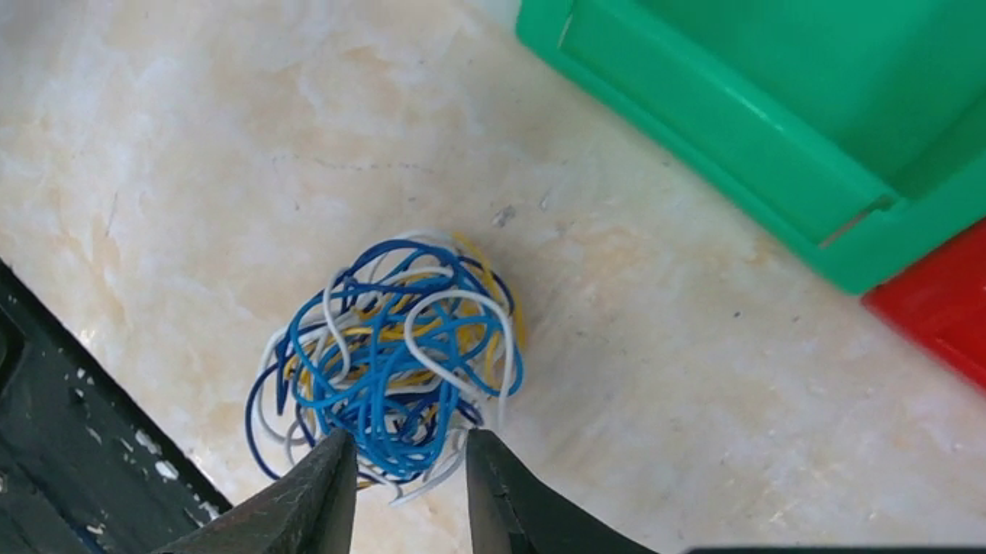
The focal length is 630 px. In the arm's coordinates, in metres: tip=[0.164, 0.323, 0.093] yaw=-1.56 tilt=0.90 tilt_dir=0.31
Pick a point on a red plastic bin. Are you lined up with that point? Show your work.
Red plastic bin: at (960, 303)
Where the gripper would land if it went straight down: (443, 425)
Gap right in the image ≈ 0.119 m
Gap up in the image ≈ 0.033 m
Image right, in the arm's axes = (cos(yaw), sin(yaw)) = (cos(-1.56), sin(-1.56)) = (0.011, -1.000)
Image up, in the arm's axes = (-sin(yaw), cos(yaw)) = (1.000, 0.011)
Move = gap right · image right + gap up · image up = 0.119 · (0.011, -1.000) + 0.033 · (1.000, 0.011) = (0.034, -0.119) m
Goal = tip + move = (0.164, 0.323) + (0.034, -0.119) = (0.198, 0.204) m
Distance to move = √(0.034² + (-0.119)²) = 0.124 m
Lined up (within 0.02 m)? 0.124 ≥ 0.02, so no
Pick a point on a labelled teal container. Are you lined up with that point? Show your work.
Labelled teal container: at (850, 109)
Where the gripper would land if it went straight down: (443, 425)
Gap right in the image ≈ 0.107 m
Gap up in the image ≈ 0.091 m
Image right, in the arm's axes = (cos(yaw), sin(yaw)) = (cos(-1.56), sin(-1.56)) = (0.011, -1.000)
Image up, in the arm's axes = (-sin(yaw), cos(yaw)) = (1.000, 0.011)
Move = gap right · image right + gap up · image up = 0.107 · (0.011, -1.000) + 0.091 · (1.000, 0.011) = (0.092, -0.106) m
Goal = tip + move = (0.164, 0.323) + (0.092, -0.106) = (0.256, 0.217) m
Distance to move = √(0.092² + (-0.106)²) = 0.140 m
Lined up (within 0.02 m)? 0.140 ≥ 0.02, so no
